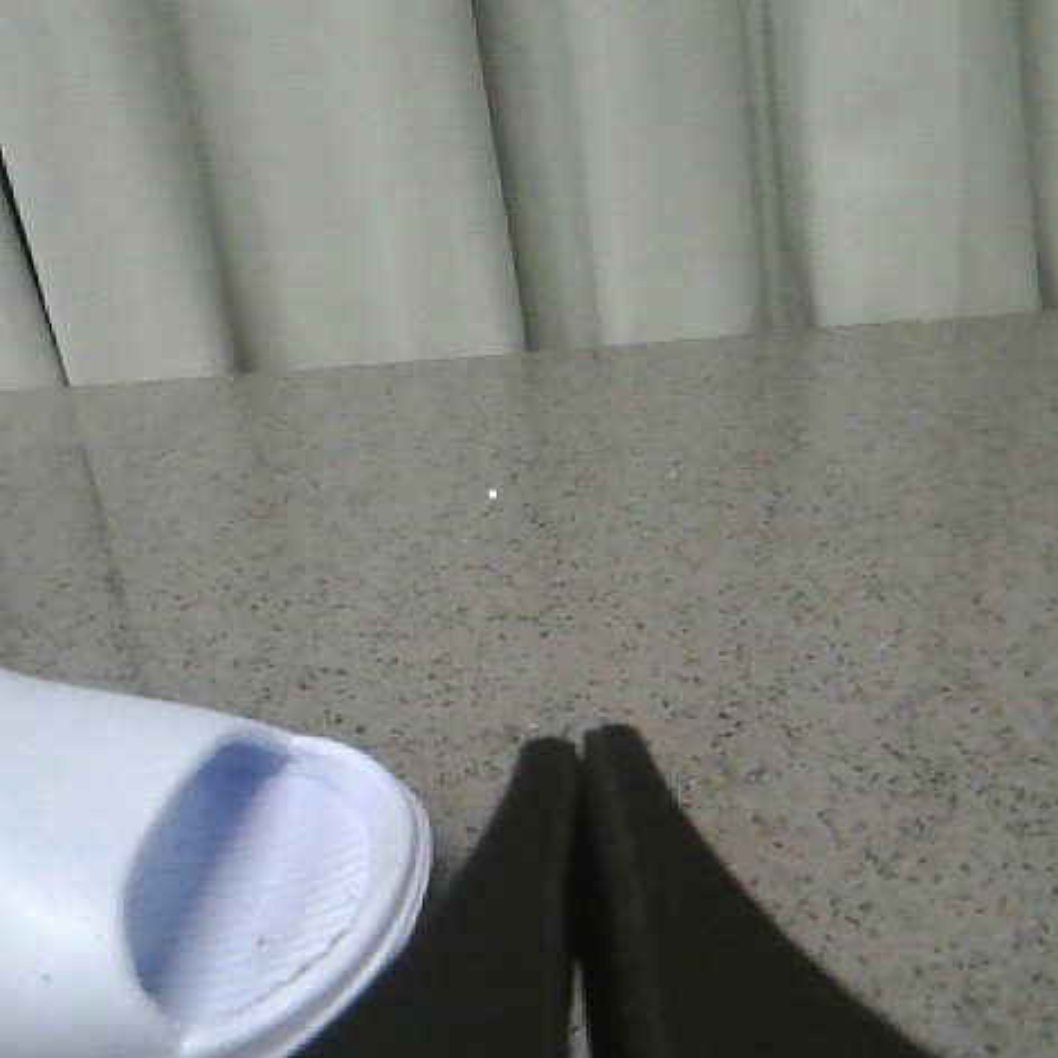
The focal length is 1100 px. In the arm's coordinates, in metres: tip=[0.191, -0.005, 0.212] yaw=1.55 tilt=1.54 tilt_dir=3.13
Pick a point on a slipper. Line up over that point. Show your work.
Slipper: pixel (61, 854)
Going straight down, the gripper lands: below the image
Offset right in the image: about -0.098 m
Offset up in the image: about 0.065 m
Image right, in the arm's axes = (cos(yaw), sin(yaw)) = (cos(1.55), sin(1.55)) = (0.021, 1.000)
Image up, in the arm's axes = (-sin(yaw), cos(yaw)) = (-1.000, 0.021)
Move = offset right * image right + offset up * image up = -0.098 * (0.021, 1.000) + 0.065 * (-1.000, 0.021) = (-0.067, -0.097) m
New position = tip + move = (0.191, -0.005) + (-0.067, -0.097) = (0.124, -0.102) m
Distance to move = sqrt((-0.067)^2 + (-0.097)^2) = 0.118 m
Already lined up (within 0.02 m)? 0.118 >= 0.02, so no
